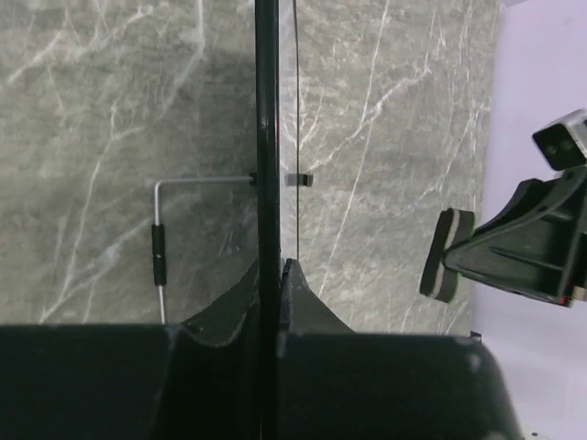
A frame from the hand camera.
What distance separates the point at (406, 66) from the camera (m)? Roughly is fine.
0.52 m.

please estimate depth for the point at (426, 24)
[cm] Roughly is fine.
54 cm.

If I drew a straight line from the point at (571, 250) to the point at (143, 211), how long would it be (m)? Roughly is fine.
0.33 m.

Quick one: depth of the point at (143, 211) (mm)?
306 mm.

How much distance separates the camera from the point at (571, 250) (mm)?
249 mm.

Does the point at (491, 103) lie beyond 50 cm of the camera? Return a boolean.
True

